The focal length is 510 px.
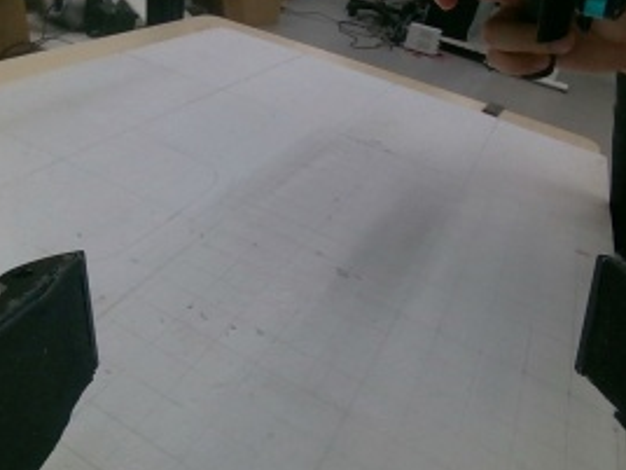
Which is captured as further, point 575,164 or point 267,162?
point 575,164

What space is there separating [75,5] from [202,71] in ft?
6.248

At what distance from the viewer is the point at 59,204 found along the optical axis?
0.998ft

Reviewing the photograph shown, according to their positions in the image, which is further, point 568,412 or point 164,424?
point 568,412

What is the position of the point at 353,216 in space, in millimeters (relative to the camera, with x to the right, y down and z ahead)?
(29, -13, 368)

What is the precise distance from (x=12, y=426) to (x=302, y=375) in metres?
0.185

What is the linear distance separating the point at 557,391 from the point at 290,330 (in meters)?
0.141

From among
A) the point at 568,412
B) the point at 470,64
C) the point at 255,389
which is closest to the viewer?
the point at 255,389

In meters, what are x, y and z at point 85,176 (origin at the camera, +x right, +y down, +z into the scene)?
(-0.156, -0.040, 0.337)

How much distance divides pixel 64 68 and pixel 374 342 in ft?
1.353

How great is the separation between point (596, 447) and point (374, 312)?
0.122 meters

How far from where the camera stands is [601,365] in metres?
0.086

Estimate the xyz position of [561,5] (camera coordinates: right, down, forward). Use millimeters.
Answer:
(114, -106, 241)

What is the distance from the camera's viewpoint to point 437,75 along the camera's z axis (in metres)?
2.595

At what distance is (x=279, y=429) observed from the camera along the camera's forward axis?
0.691 ft

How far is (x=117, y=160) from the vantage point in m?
0.363

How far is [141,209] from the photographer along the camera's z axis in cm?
31.8

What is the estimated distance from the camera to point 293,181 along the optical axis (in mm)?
393

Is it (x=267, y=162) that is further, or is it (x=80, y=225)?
(x=267, y=162)

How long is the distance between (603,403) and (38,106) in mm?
445

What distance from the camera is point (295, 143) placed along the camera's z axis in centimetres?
45.1

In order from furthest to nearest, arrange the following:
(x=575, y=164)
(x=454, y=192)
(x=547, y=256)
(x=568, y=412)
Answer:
(x=575, y=164)
(x=454, y=192)
(x=547, y=256)
(x=568, y=412)

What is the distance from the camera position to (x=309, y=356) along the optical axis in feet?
0.815
